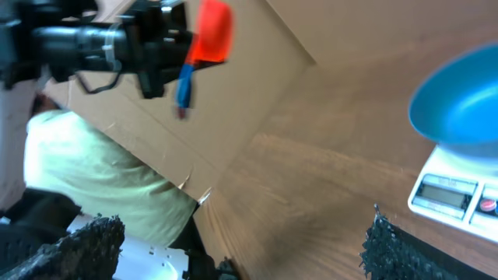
* **L/R of the white scale at x=454, y=195 w.r.t. gripper:** Right.
* **jaw tips to the white scale at x=454, y=195 forward along the gripper's pointing direction:** 20.4 cm.
